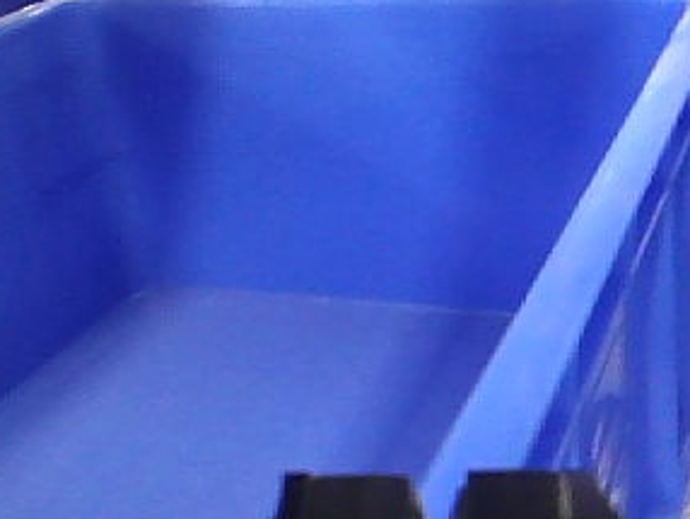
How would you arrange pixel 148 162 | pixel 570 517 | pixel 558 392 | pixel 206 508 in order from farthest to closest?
pixel 148 162
pixel 206 508
pixel 558 392
pixel 570 517

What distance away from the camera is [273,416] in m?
0.516

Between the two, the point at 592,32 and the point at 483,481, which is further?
the point at 592,32

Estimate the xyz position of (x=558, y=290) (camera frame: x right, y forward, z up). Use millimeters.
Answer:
(50, 275, -7)

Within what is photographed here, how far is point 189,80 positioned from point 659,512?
0.303m

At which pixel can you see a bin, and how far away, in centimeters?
[138, 438], 51.2 centimeters

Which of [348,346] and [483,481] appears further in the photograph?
[348,346]

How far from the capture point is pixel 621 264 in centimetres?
30.2

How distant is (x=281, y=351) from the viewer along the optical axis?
561 mm

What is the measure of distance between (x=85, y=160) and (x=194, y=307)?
0.090 meters

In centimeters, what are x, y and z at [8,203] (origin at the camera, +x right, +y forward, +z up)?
(-15.0, 54.5, 2.5)

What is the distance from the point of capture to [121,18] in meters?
0.580

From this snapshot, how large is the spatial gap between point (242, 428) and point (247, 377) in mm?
37

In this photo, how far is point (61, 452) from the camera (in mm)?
508

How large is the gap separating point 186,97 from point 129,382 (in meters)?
0.142

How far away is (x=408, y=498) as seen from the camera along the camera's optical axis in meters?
0.108

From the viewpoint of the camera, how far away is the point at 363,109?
557mm

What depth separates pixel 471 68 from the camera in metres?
0.527
